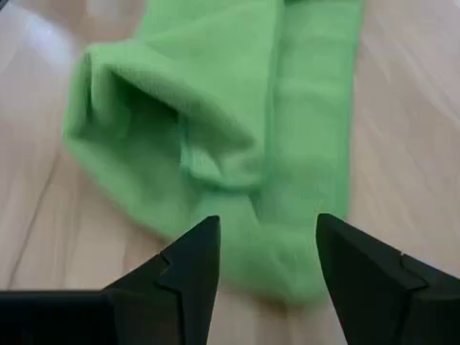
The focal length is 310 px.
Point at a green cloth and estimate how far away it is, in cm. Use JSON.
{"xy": [205, 130], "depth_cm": 15.0}
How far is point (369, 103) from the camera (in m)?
0.19
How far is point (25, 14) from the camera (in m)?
0.29
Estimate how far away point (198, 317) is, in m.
0.07
